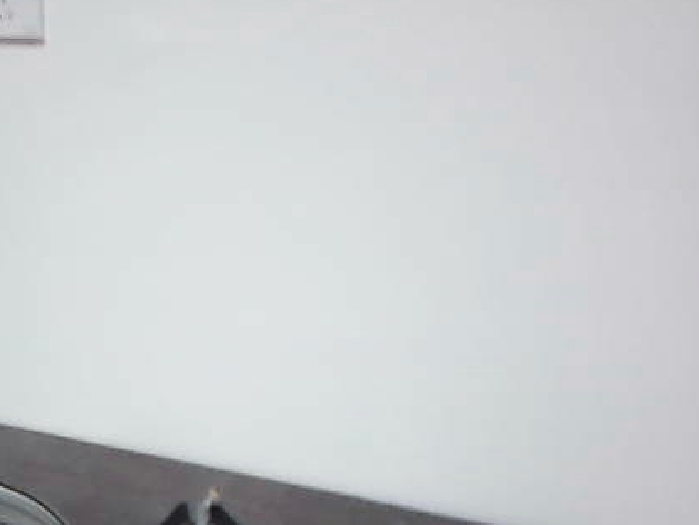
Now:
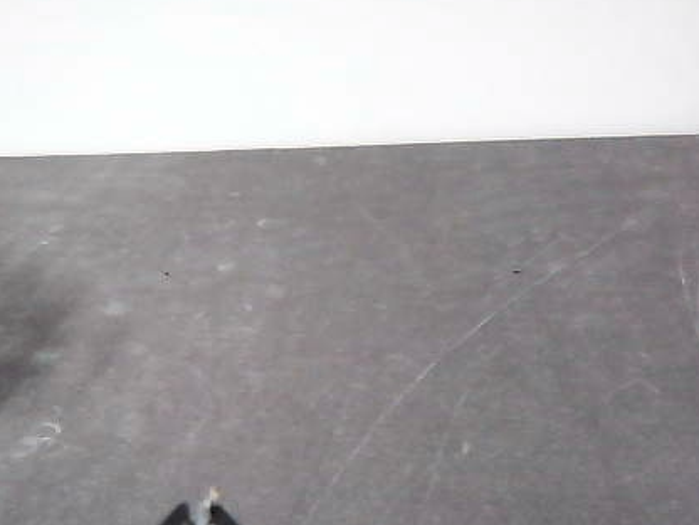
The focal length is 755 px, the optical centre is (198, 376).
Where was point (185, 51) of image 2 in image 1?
[303, 406]
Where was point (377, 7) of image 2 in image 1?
[470, 412]
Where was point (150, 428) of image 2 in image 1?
out of view
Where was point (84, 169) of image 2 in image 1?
[201, 482]
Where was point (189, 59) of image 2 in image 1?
[305, 412]
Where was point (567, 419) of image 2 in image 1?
out of view
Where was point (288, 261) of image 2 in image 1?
out of view
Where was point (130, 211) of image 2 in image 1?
out of view
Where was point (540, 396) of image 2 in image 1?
out of view
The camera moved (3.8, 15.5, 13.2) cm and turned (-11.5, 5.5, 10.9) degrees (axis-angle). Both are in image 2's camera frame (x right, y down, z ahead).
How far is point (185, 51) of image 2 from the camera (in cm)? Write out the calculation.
Match in image 1: (303, 406)
Lens distortion: small
With the camera's turn undone = (303, 406) rotated by (11.5, -5.5, -10.9) degrees = (220, 241)
Shift in y = 241 - 51 = 190 px
Pixels from centre = 241 - 376 = -135 px
Depth = (focal length * move down - pixels from centre * move ahead) / shift = (755 * 15.5 - (-135) * 13.2) / 190 = (11702.5 - (-1782)) / 190 = 13484.5 / 190 = 71.0 cm
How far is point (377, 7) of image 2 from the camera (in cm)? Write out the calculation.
Match in image 1: (470, 412)
Lens distortion: small
With the camera's turn undone = (470, 412) rotated by (11.5, -5.5, -10.9) degrees = (382, 216)
Shift in y = 216 - 7 = 209 px
Pixels from centre = 216 - 376 = -160 px
Depth = (focal length * move down - pixels from centre * move ahead) / shift = (755 * 15.5 - (-160) * 13.2) / 209 = (11702.5 - (-2112)) / 209 = 13814.5 / 209 = 66.1 cm
